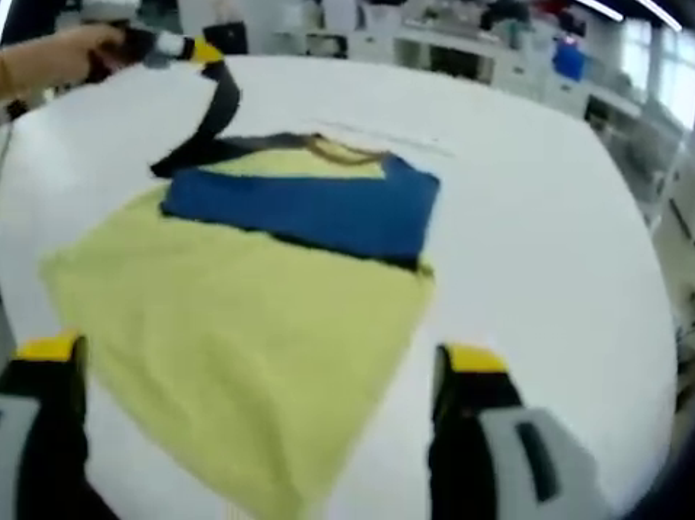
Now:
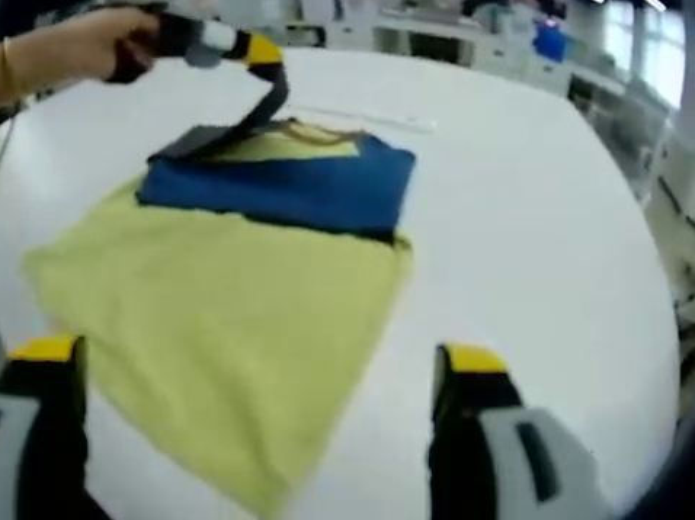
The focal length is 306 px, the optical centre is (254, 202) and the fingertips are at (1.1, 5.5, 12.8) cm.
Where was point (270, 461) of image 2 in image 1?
[289, 476]
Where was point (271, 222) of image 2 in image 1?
[297, 243]
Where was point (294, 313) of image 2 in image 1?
[317, 335]
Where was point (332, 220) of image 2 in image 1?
[357, 244]
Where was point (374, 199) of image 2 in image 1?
[399, 224]
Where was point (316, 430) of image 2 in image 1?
[335, 447]
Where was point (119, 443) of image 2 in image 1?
[133, 451]
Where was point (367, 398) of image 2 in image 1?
[385, 419]
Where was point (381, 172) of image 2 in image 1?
[406, 196]
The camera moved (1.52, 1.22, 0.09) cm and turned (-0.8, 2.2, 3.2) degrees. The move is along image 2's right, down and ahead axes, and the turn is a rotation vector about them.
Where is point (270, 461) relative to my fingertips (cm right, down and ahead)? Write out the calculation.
In image 1: (289, 476)
Lens distortion: too large to triangulate
Depth ≈ 12.7 cm
Right of the camera ≈ 0.9 cm
Down from the camera ≈ 14.7 cm
Offset = (right, down, depth) - fingertips = (0.9, 14.7, 12.7) - (1.1, 5.5, 12.8) = (-0.2, 9.2, -0.1) cm
Between the fingers? no
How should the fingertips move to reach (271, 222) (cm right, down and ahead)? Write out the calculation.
In image 1: (297, 243)
Lens distortion: too large to triangulate
Depth ≈ 29.9 cm
Right of the camera = (x - centre x) * depth / focal length = (271 - 254) * 29.9 / 306 = 1.7 cm
Down from the camera = (y - centre y) * depth / focal length = (222 - 202) * 29.9 / 306 = 2.0 cm
Offset = (right, down, depth) - fingertips = (1.7, 2.0, 29.9) - (1.1, 5.5, 12.8) = (0.6, -3.5, 17.1) cm
Between the fingers? no
